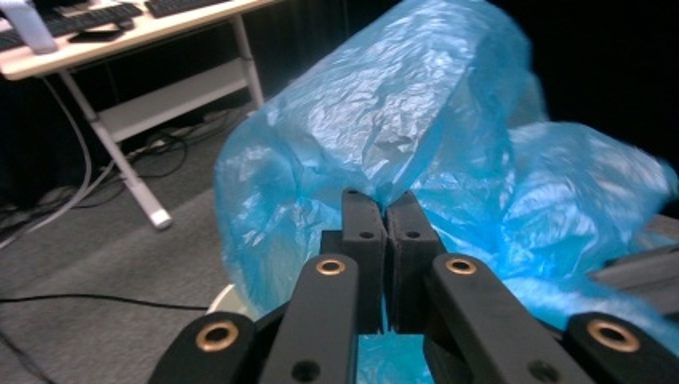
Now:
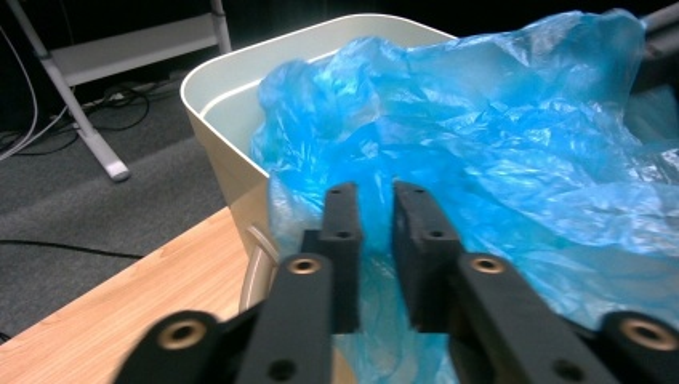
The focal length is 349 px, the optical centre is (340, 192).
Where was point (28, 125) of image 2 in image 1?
[81, 179]
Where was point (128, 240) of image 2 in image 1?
[173, 290]
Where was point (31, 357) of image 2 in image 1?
out of view
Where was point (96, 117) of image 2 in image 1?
[141, 165]
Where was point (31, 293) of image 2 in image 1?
[88, 347]
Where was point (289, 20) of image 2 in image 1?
[314, 51]
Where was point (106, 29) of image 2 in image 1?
[146, 84]
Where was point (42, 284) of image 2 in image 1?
[98, 337]
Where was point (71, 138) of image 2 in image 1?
[119, 188]
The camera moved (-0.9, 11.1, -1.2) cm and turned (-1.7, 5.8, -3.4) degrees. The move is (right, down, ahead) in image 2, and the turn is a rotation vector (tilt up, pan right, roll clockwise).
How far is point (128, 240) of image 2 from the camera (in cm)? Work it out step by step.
Same point in image 1: (173, 290)
Lens distortion: small
Without the rotation = (173, 290) rotated by (1.7, -5.8, 3.4) degrees = (123, 273)
Parallax in y = 273 − 240 = 33 px
Pixels from centre = 273 − 192 = 81 px
Depth = (focal length × move down − pixels from centre × move ahead) / parallax = (349 × 11.1 − 81 × (-1.2)) / 33 = (3873.9 − (-97.2)) / 33 = 3971.1 / 33 = 120.3 cm
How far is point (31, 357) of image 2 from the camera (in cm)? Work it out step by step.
Same point in image 1: out of view, so can't triangulate
Estimated depth ≈ 35.6 cm
